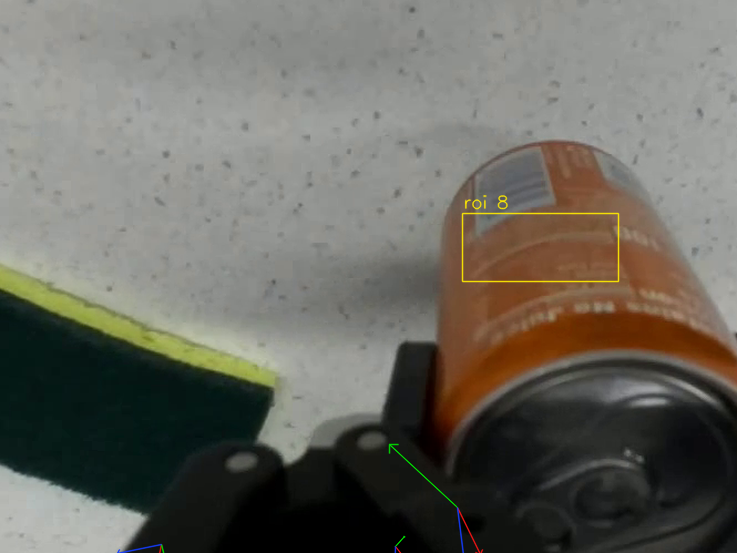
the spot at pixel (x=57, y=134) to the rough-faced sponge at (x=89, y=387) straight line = 0.085 m.
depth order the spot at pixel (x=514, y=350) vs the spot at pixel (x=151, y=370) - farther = The spot at pixel (x=151, y=370).
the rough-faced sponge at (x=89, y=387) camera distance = 0.279 m.
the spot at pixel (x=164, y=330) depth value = 0.280 m.
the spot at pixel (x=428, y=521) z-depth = 0.096 m.
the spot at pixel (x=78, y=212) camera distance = 0.262 m.
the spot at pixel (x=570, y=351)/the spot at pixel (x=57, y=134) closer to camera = The spot at pixel (x=570, y=351).
